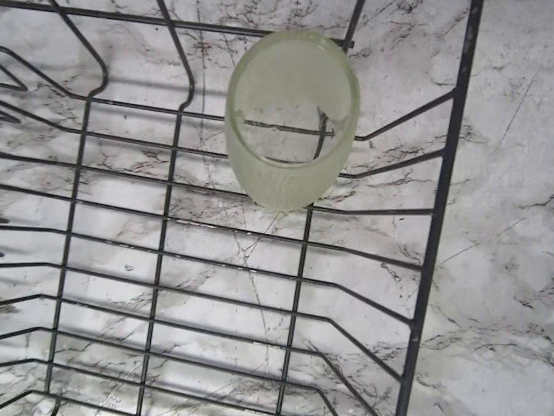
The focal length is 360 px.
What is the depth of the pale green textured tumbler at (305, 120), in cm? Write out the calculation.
Real span ≈ 5.5 cm
Edges: (225, 120), (356, 120)
Apparent span = 356 - 225 = 131 px
Distance = focal length × real span / apparent span = 360 × 5.5 / 131 = 15.1 cm
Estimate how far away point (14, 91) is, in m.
0.316
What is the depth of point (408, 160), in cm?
27.1
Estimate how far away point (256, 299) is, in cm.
29.8
